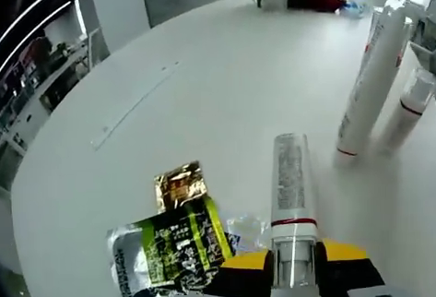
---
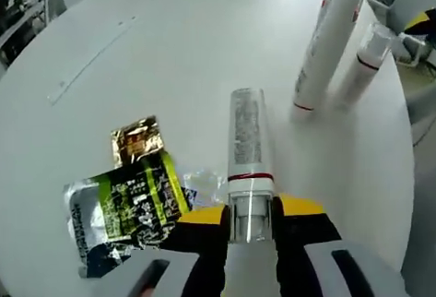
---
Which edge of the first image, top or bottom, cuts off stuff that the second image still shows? bottom
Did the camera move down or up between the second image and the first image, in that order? up
